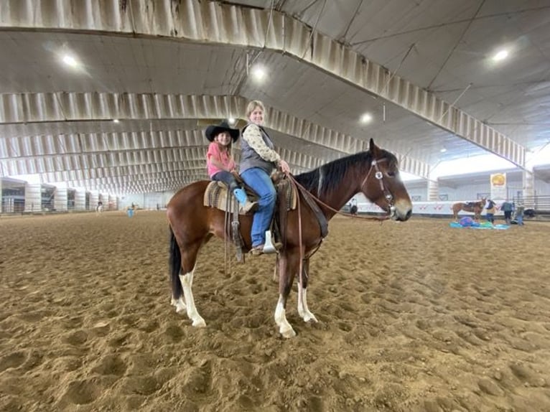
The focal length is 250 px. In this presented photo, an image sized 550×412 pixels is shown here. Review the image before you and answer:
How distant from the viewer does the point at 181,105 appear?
11680 mm

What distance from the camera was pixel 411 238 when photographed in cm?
867

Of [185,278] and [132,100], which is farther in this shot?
[132,100]

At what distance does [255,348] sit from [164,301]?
1.70 meters

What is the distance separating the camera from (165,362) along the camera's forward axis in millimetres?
1949

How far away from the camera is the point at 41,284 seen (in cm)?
385

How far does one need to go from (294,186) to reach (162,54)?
7.90m

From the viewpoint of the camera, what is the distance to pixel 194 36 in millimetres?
5965

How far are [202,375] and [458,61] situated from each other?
11458mm

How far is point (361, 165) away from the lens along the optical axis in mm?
2639

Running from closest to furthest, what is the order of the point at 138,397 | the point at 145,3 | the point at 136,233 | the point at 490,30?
the point at 138,397, the point at 145,3, the point at 490,30, the point at 136,233

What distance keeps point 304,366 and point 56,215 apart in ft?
123

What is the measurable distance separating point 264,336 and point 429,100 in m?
12.6

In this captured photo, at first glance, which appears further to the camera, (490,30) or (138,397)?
(490,30)

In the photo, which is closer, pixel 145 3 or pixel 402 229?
pixel 145 3

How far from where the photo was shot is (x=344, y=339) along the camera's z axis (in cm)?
229

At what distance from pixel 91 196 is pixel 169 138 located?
41.6 metres

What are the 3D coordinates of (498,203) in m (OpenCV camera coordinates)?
(16.02, -0.18, 17.56)

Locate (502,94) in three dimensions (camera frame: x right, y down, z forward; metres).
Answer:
(10.14, -4.97, 10.91)

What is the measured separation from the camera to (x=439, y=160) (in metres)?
23.7

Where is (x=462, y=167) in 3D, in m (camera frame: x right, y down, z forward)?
(19.65, -4.03, 25.75)

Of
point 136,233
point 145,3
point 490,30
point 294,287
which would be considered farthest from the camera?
point 136,233

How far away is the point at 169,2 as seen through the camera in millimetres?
5695
